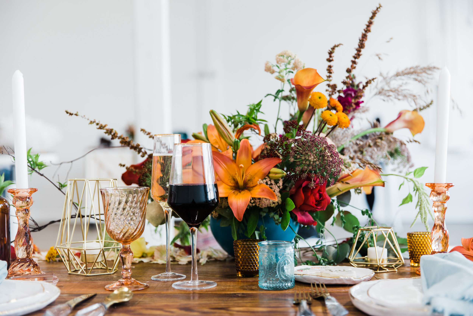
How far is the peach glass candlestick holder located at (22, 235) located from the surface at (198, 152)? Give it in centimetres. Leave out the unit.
34.0
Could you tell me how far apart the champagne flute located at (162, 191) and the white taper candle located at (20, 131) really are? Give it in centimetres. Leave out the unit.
25.9
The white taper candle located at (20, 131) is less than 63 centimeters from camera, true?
No
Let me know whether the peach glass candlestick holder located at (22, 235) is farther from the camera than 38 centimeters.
Yes
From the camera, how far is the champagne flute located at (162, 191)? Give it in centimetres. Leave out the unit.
90.3
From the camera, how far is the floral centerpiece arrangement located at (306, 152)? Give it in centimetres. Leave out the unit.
89.3
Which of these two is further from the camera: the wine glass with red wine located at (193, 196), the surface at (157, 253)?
surface at (157, 253)
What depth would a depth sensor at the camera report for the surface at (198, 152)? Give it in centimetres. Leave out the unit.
80.5
